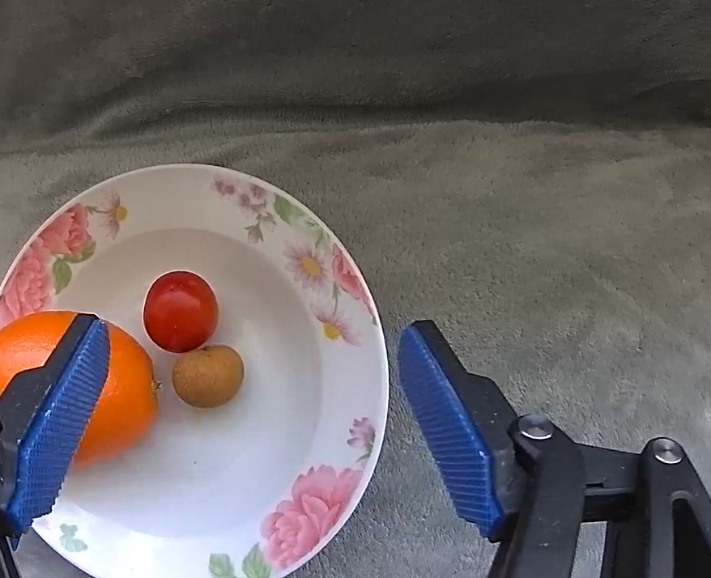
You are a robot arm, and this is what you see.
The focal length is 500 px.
**Point to the red tomato.**
181,310

**At what distance from the camera does the spot at 662,311 appear?**
Roughly 195 mm

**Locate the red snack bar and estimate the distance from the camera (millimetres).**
Not in the image

**What is the depth value of the spot at 300,63?**
Roughly 204 mm

**Where in the image can you see the floral white plate?**
329,462

**Could you tell me how far apart the brown longan located at 209,376 and the spot at 193,533 really are?**
Roughly 67 mm

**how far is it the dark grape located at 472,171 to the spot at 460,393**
Dark grape not visible

